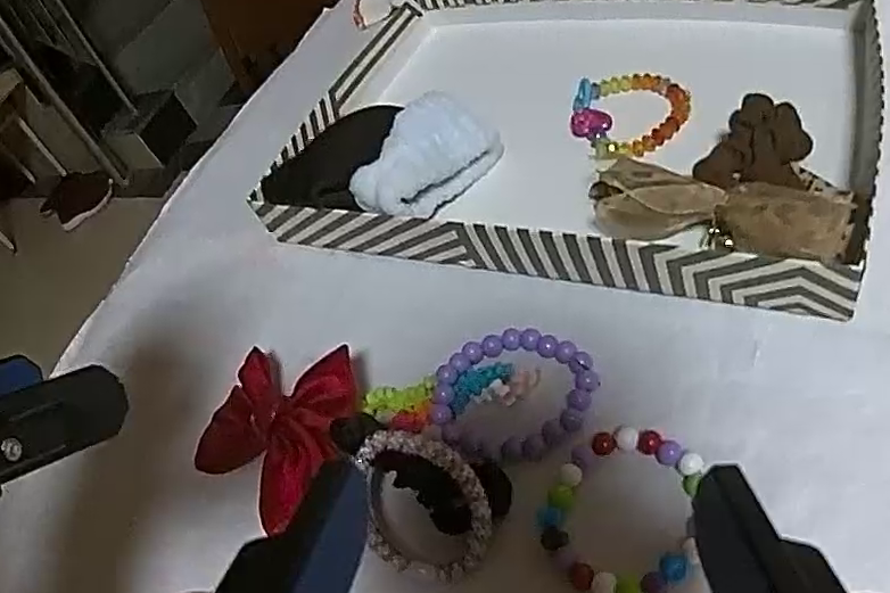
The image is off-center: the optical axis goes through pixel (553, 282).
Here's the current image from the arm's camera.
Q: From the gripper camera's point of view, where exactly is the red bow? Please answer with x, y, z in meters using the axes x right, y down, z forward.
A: (-0.112, 0.057, 0.295)
